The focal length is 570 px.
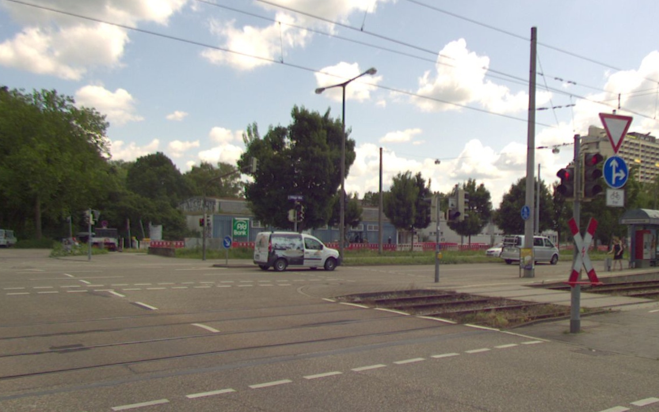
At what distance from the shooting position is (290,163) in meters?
45.8

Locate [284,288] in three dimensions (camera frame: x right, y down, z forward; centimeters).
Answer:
(-131, 240, 1720)

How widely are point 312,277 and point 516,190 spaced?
199ft

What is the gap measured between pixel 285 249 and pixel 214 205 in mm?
46606

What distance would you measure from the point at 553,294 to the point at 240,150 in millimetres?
35226

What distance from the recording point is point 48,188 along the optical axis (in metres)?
63.5

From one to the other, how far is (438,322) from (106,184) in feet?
206

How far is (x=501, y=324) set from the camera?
33.7 ft

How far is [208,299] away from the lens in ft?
46.6

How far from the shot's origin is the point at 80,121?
66720 millimetres

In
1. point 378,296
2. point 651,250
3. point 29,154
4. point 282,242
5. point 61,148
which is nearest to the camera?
point 378,296

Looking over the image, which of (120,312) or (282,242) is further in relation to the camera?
(282,242)

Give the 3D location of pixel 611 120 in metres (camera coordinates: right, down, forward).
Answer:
(5.24, -1.54, 10.34)

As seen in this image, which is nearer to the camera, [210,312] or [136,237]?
[210,312]

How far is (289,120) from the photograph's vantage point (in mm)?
45334

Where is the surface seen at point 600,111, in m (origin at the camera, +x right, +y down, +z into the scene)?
(4.86, -1.65, 10.02)

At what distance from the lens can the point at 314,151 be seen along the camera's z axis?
43830 millimetres

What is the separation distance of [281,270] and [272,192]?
2044 cm

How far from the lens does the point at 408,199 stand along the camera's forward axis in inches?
2122

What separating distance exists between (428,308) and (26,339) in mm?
8703

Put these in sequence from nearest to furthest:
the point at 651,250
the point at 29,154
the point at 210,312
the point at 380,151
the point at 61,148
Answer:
the point at 210,312 → the point at 651,250 → the point at 380,151 → the point at 29,154 → the point at 61,148

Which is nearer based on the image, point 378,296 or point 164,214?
point 378,296

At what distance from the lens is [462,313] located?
1187 centimetres
